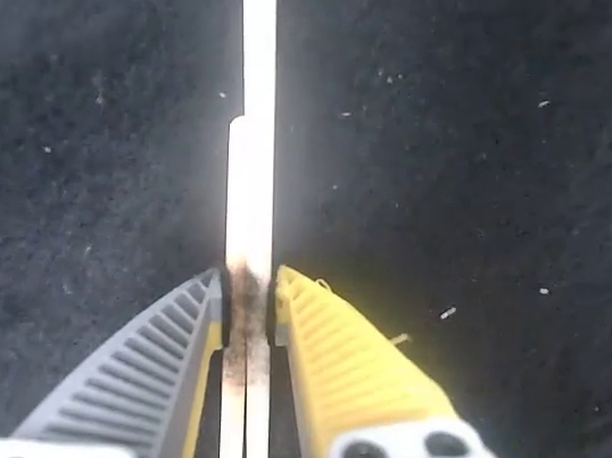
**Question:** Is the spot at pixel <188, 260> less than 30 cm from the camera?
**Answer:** Yep.

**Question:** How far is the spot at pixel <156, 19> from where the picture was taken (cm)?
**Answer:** About 11 cm.

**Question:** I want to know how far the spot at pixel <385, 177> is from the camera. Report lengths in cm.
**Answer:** About 13 cm.

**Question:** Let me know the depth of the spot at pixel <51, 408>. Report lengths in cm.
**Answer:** About 8 cm.

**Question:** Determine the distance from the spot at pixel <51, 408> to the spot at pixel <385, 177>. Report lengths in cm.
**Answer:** About 9 cm.

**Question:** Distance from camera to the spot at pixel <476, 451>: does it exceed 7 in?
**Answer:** Nope.

